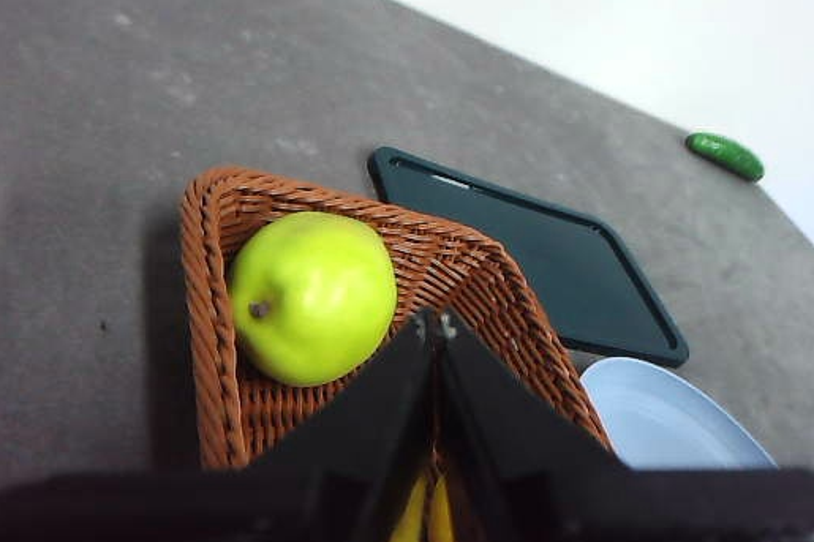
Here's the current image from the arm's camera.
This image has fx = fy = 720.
<question>how far is the basket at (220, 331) off the gripper centerline, left or right in centimeters?</question>
<answer>left: 7.7 cm</answer>
<question>what's the side-to-side gap from the fingers to the lemon
I need it in centimeters.</question>
<answer>left: 0.4 cm</answer>
<question>How much up or down, in end-effector terms, separates the jaws' aim from the lemon in centimeters?</question>
<answer>down: 1.1 cm</answer>
<question>In the left-right direction, how far is the green apple from the fingers in centimeters?</question>
<answer>left: 4.8 cm</answer>
<question>What's the range from the camera to the lemon in centimeters?</question>
<answer>roughly 10.3 cm</answer>
<question>how far do I still have to push forward to be even with the basket
I need it in centimeters.</question>
<answer>roughly 11.6 cm</answer>
